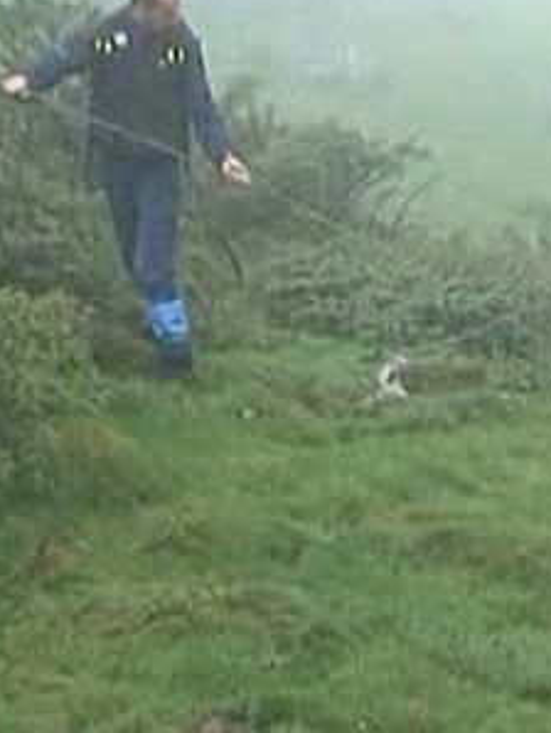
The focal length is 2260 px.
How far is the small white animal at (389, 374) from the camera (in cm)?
1426.6
